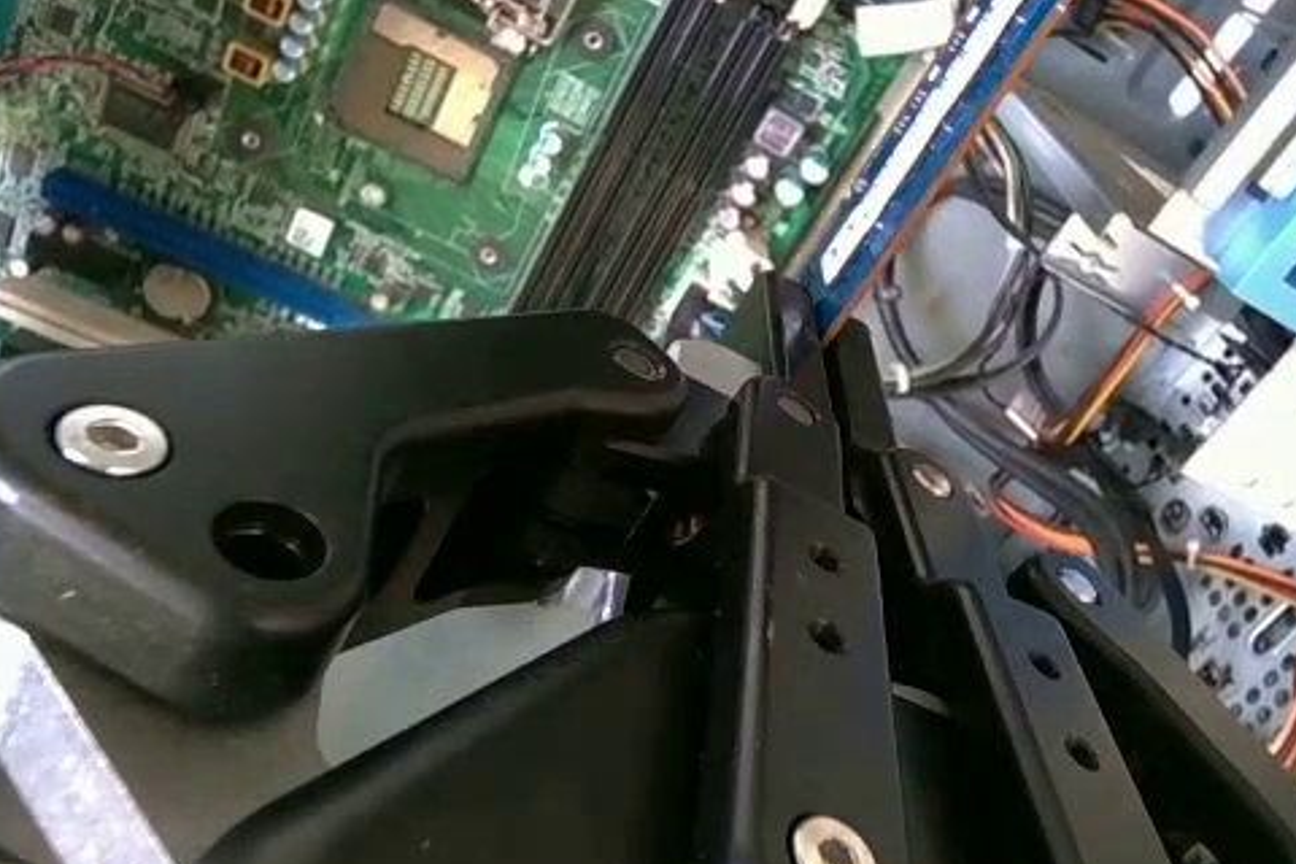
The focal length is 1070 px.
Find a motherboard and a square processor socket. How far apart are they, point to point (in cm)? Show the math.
Motherboard: pixel (330, 44), depth ≈ 30.1 cm
Square processor socket: pixel (419, 87), depth ≈ 30.7 cm
Gap in the image plane ≈ 2.6 cm
Depth gap = 30.7 − 30.1 = 0.6 cm
Straight-line distance = √(gap in the image plane² + depth gap²) = √(2.6² + 0.6²) = 2.7 cm
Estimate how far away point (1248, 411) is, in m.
0.198
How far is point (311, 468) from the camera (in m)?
0.076
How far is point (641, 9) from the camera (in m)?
0.299
